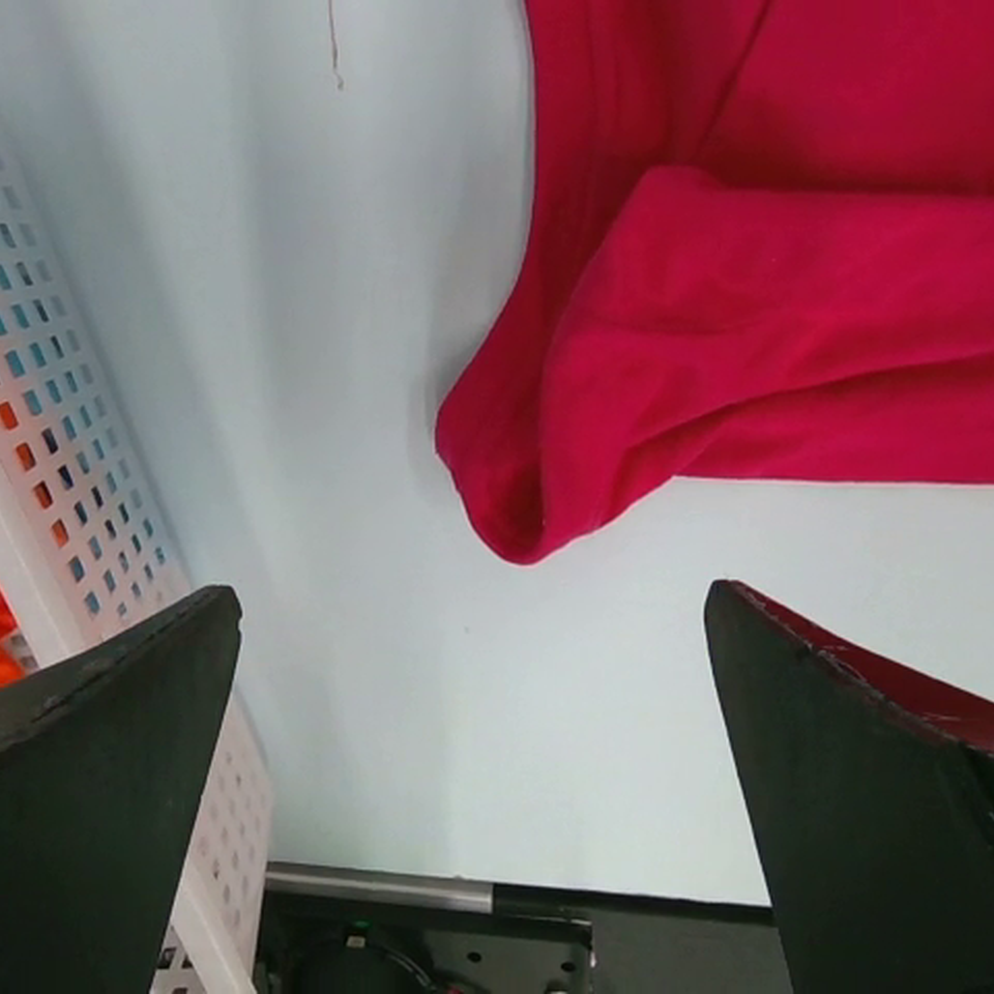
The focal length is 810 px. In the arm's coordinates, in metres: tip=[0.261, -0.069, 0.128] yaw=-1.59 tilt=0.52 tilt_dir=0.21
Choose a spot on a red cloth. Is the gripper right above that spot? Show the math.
Red cloth: at (874, 315)
Going straight down, the gripper lands at: (516, 439)
Error right in the picture ≈ 0.096 m
Error up in the picture ≈ 0.038 m
Picture right, in the arm's axes = (cos(yaw), sin(yaw)) = (cos(-1.59), sin(-1.59)) = (-0.019, -1.000)
Picture up, in the arm's axes = (-sin(yaw), cos(yaw)) = (1.000, -0.019)
Move = error right × picture right + error up × picture up = 0.096 × (-0.019, -1.000) + 0.038 × (1.000, -0.019) = (0.036, -0.097) m
Goal = tip + move = (0.261, -0.069) + (0.036, -0.097) = (0.297, -0.166) m
Distance to move = √(0.036² + (-0.097)²) = 0.103 m
Lined up (within 0.02 m)? 0.103 ≥ 0.02, so no
